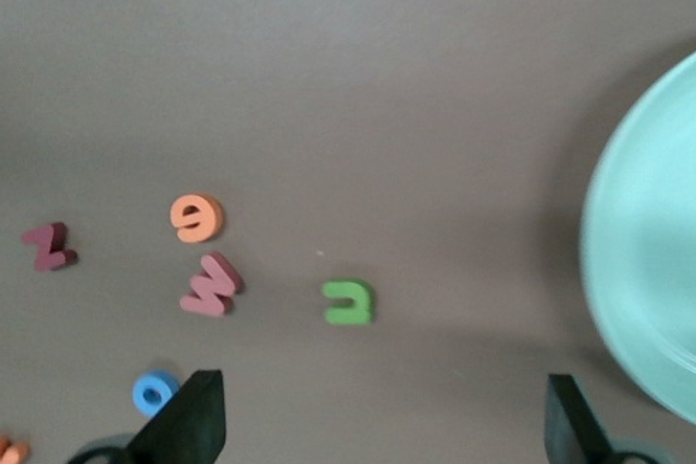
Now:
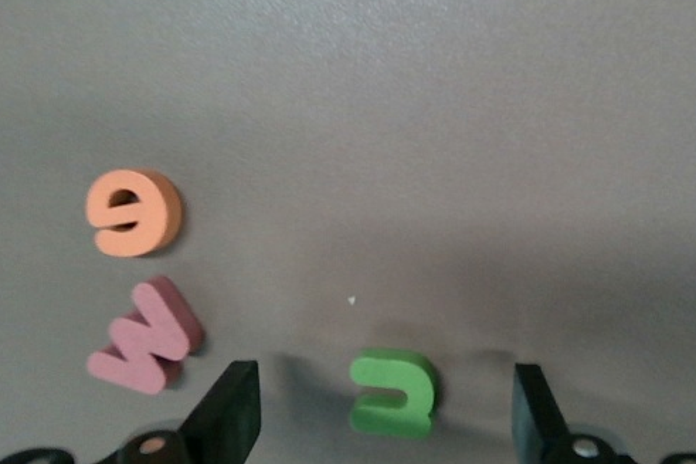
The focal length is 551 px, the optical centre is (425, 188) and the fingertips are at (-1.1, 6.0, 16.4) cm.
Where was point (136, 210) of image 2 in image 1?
[198, 216]
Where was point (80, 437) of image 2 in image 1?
[179, 346]
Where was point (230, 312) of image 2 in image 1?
[255, 267]
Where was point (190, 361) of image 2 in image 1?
[236, 296]
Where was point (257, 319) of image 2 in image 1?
[270, 269]
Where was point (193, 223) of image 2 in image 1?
[230, 220]
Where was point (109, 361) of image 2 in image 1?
[192, 300]
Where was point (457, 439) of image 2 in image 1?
[386, 323]
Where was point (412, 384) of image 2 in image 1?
[358, 295]
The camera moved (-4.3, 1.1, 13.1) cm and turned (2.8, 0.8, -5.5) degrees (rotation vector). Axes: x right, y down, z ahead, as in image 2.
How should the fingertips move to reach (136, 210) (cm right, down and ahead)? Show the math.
In image 1: (198, 216)
Lens distortion: small
Corrected for the turn = (198, 216) rotated by (-2.8, -0.8, 5.5) degrees = (185, 221)
Shift in x = 185 - 136 = 49 px
Pixels from centre = 185 - 425 = -240 px
Depth = (focal length * move right - pixels from centre * move ahead) / shift = (551 * (-4.3) - (-240) * 13.1) / 49 = (-2369.3 - (-3144)) / 49 = 774.7 / 49 = 15.8 cm
Right of the camera = (x - centre x) * depth / focal length = (136 - 425) * 15.8 / 551 = -8.3 cm
Down from the camera = (y - centre y) * depth / focal length = (210 - 188) * 15.8 / 551 = 0.6 cm
Offset = (right, down, depth) - fingertips = (-8.3, 0.6, 15.8) - (-1.1, 6.0, 16.4) = (-7.2, -5.4, -0.6) cm
Between the fingers? no
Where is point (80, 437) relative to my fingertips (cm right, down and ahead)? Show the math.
In image 1: (179, 346)
Lens distortion: small
Corrected for the turn = (179, 346) rotated by (-2.8, -0.8, 5.5) degrees = (150, 351)
Shift in y = 351 - 437 = -86 px
Pixels from centre = 351 - 188 = 163 px
Depth = (focal length * move down - pixels from centre * move ahead) / shift = (551 * 1.1 - 163 * 13.1) / (-86) = (606.1 - 2135.3) / (-86) = -1529.2 / (-86) = 17.8 cm
Right of the camera ~ -11.3 cm
Down from the camera ~ 8.2 cm
Offset = (right, down, depth) - fingertips = (-11.3, 8.2, 17.8) - (-1.1, 6.0, 16.4) = (-10.2, 2.2, 1.4) cm
Between the fingers? no
